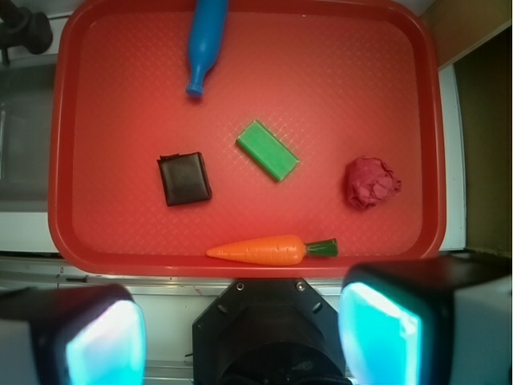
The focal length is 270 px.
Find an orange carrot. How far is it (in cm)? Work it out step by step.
Location: (268, 250)
Endpoints: (208, 251), (339, 251)
Apparent size = 339 - 208 = 131 px
Physical size ~ 12.4 cm
Distance from the camera = focal length * physical size / apparent size = 270 * 12.4 / 131 = 25.6 cm
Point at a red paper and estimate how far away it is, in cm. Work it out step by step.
Location: (372, 182)
Endpoints: (345, 196), (388, 167)
Apparent size = sqrt((388 - 345)**2 + (196 - 167)**2) = 52 px
Physical size ~ 4.6 cm
Distance from the camera = focal length * physical size / apparent size = 270 * 4.6 / 52 = 23.9 cm
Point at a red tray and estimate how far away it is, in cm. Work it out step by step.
Location: (112, 95)
Endpoints: (51, 139), (442, 139)
Apparent size = 442 - 51 = 391 px
Physical size ~ 39.6 cm
Distance from the camera = focal length * physical size / apparent size = 270 * 39.6 / 391 = 27.3 cm
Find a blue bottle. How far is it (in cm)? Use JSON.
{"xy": [203, 44], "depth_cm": 24.8}
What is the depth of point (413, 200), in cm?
27.1
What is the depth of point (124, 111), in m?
0.266
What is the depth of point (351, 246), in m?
0.267
